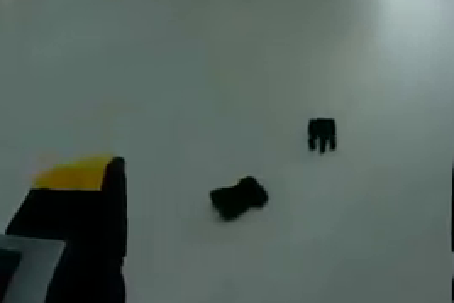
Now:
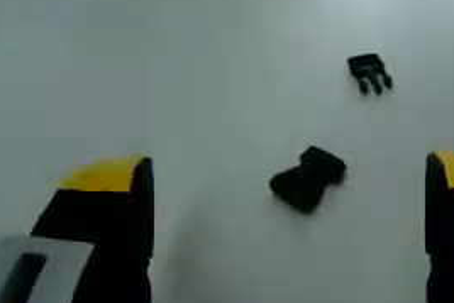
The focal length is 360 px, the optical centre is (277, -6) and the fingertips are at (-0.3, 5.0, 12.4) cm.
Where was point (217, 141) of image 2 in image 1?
[187, 159]
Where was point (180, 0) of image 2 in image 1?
[205, 45]
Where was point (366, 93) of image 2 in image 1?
[313, 150]
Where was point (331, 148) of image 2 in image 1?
[263, 182]
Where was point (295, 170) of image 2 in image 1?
[230, 189]
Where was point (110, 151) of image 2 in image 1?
[91, 153]
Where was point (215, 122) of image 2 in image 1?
[191, 146]
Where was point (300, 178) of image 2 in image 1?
[232, 195]
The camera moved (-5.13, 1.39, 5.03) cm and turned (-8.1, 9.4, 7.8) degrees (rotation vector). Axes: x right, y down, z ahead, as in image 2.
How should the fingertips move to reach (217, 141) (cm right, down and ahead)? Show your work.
Same point in image 1: (187, 159)
Lens distortion: large, but it mostly cancels out here
With the camera's turn undone = (187, 159) rotated by (8.1, -9.4, -7.8) degrees = (148, 122)
Disparity in x = 148 - 217 = -69 px
Pixels from centre = 148 - 277 = -129 px
Depth = (focal length * move right - pixels from centre * move ahead) / disparity = (360 * (-5.13) - (-129) * 5.03) / (-69) = (-1846.8 - (-648.87)) / (-69) = -1197.93 / (-69) = 17.4 cm
Right of the camera ≈ -3.1 cm
Down from the camera ≈ 7.6 cm
From the fingertips = (right, down, depth) - fingertips = (-3.1, 7.6, 17.4) - (-0.3, 5.0, 12.4) = (-2.8, 2.6, 5.0) cm
Is that point where the fingertips would close? no
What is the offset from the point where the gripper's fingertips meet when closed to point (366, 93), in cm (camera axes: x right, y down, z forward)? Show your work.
Same point in image 1: (313, 150)
Lens distortion: large, but it mostly cancels out here
With the camera's turn undone = (313, 150) rotated by (8.1, -9.4, -7.8) degrees = (270, 90)
Disparity in x = 270 - 366 = -96 px
Pixels from centre = 270 - 277 = -7 px
Depth = (focal length * move right - pixels from centre * move ahead) / disparity = (360 * (-5.13) - (-7) * 5.03) / (-96) = (-1846.8 - (-35.21)) / (-96) = -1811.59 / (-96) = 18.9 cm
Right of the camera ≈ 4.9 cm
Down from the camera ≈ 5.5 cm
From the fingertips = (right, down, depth) - fingertips = (4.9, 5.5, 18.9) - (-0.3, 5.0, 12.4) = (5.2, 0.5, 6.5) cm
Is that point where the fingertips would close? no
